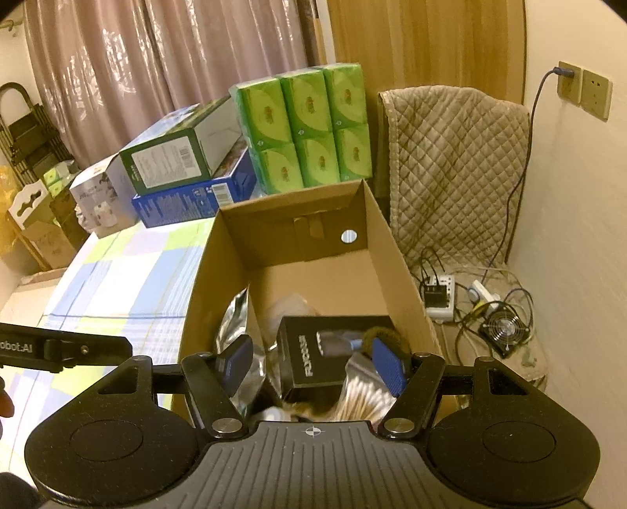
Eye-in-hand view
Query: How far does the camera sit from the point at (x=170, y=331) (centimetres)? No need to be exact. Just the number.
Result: 41
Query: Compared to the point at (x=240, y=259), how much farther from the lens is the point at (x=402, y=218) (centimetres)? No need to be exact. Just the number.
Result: 25
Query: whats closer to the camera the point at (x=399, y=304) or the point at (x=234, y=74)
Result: point at (x=399, y=304)
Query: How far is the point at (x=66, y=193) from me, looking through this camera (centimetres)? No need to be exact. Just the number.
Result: 99
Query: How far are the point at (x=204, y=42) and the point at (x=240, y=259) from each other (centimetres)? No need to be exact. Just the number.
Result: 132
